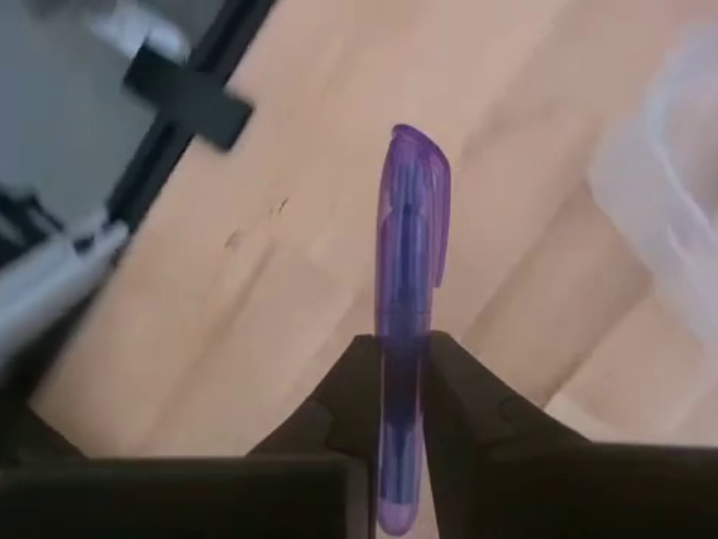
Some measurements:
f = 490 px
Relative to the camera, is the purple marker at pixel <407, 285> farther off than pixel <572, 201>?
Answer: Nope.
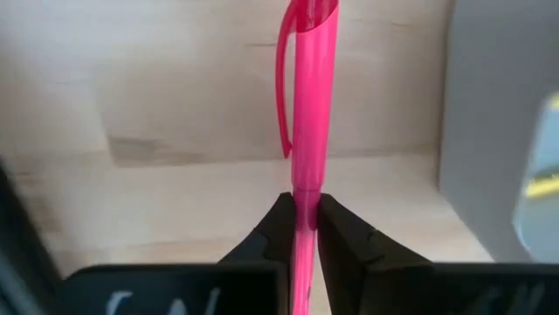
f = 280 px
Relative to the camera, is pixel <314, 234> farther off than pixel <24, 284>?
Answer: Nope.
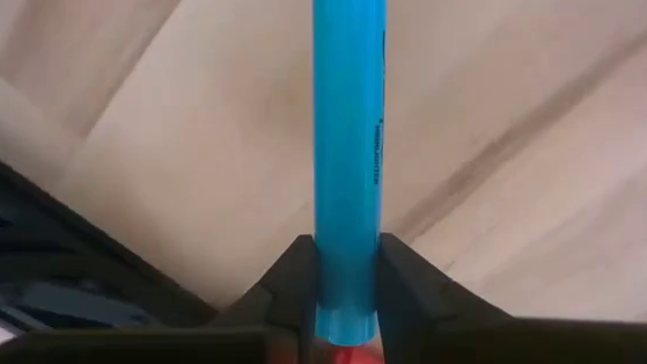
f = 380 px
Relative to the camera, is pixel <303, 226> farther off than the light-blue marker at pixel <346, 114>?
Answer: Yep.
